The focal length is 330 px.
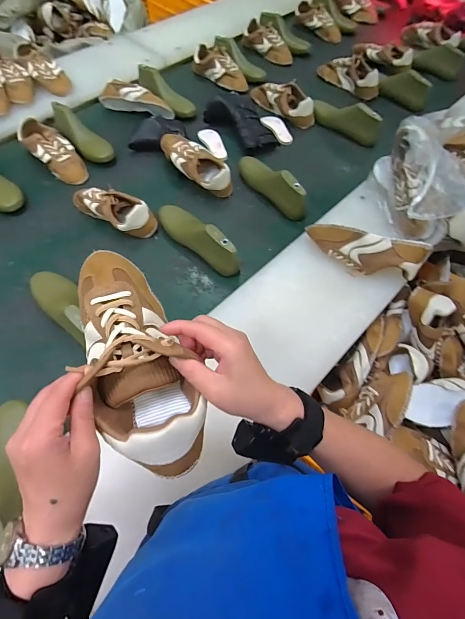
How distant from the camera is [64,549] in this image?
0.807 feet

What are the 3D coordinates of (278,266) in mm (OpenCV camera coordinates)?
(99, -92, 694)

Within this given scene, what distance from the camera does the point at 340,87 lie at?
46.74 inches

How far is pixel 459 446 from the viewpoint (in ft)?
1.94

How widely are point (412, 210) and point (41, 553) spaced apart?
2.516 ft

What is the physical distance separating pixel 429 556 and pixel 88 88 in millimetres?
1352

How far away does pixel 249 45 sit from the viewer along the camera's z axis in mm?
1277

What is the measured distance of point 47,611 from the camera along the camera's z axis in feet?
0.78

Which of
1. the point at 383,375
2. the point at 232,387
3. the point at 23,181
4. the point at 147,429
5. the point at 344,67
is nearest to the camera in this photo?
the point at 147,429

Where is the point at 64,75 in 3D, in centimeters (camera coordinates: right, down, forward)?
(-53.4, -74.7, 103.8)

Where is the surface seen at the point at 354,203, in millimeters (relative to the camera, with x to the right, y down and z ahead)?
(314, -272, 834)

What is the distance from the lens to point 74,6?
1.39m

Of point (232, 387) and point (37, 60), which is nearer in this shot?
point (232, 387)

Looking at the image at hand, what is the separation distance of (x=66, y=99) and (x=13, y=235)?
547mm

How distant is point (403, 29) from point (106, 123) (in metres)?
1.33

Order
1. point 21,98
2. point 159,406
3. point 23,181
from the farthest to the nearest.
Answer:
point 21,98 > point 23,181 > point 159,406

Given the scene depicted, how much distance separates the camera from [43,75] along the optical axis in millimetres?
1008

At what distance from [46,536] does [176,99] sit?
1.14m

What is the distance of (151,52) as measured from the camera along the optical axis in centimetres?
116.5

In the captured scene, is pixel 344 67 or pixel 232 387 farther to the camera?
pixel 344 67

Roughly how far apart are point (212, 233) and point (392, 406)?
49.1 cm

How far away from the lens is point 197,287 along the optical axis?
0.74 metres

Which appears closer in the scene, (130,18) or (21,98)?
(21,98)
